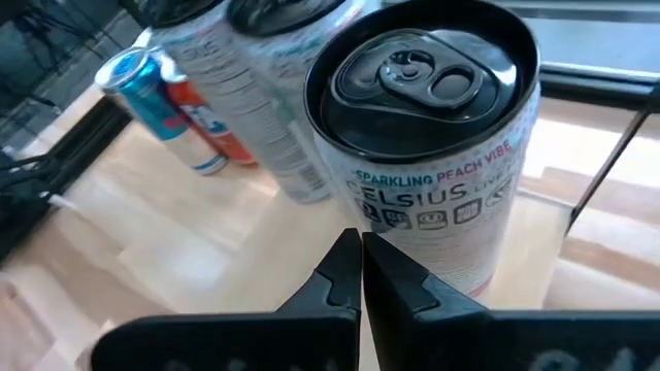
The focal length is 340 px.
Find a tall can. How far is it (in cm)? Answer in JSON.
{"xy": [184, 96], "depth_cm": 27.8}
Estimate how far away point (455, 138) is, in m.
0.086
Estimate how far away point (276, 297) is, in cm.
23.3
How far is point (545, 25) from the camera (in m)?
1.447
